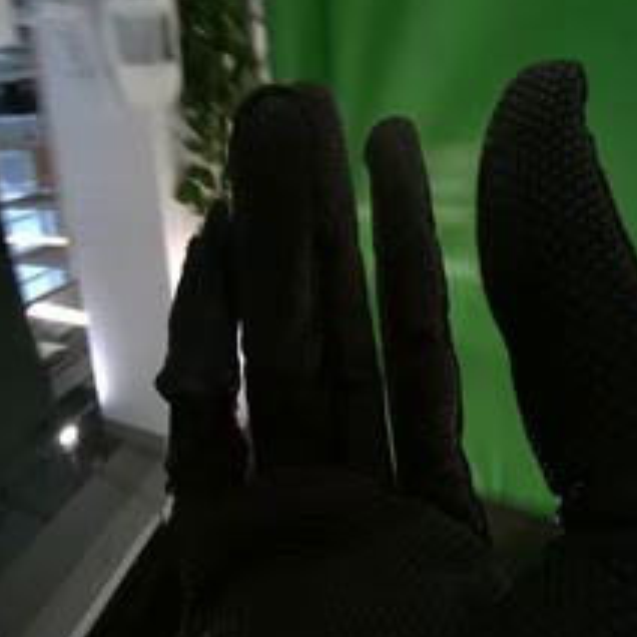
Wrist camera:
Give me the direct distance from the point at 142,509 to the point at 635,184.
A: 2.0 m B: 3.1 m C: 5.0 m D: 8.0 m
B: 3.1 m
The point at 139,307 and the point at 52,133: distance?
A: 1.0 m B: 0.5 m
A: 1.0 m
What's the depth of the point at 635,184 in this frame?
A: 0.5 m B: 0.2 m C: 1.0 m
C: 1.0 m
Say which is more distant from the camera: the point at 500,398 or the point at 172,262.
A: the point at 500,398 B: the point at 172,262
B: the point at 172,262
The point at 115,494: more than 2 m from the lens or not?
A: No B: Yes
B: Yes
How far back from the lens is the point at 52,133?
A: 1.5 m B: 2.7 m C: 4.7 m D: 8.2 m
B: 2.7 m
